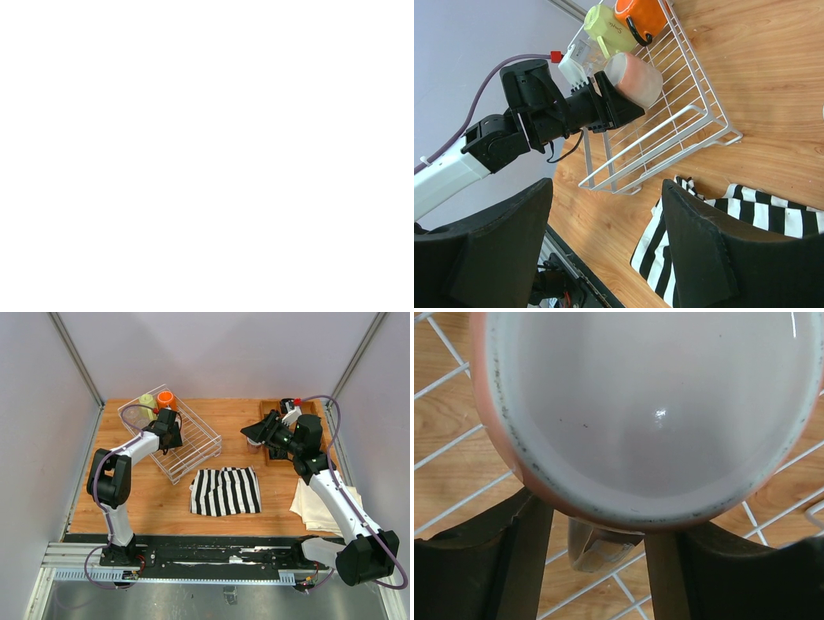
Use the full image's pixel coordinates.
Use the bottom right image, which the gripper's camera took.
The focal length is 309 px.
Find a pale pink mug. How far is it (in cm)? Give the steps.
Location: (656, 380)
Opposite edges: (479, 412), (810, 412)
Size in pixels = 810 - 479 = 331 px
True size ~ 8.7 cm
Depth = focal length * true size / size in pixels = 309 * 8.7 / 331 = 8.1 cm
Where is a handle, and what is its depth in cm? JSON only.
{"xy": [595, 551], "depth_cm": 12.5}
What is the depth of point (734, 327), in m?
0.079
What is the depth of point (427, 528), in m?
0.197
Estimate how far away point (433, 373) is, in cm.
17.9
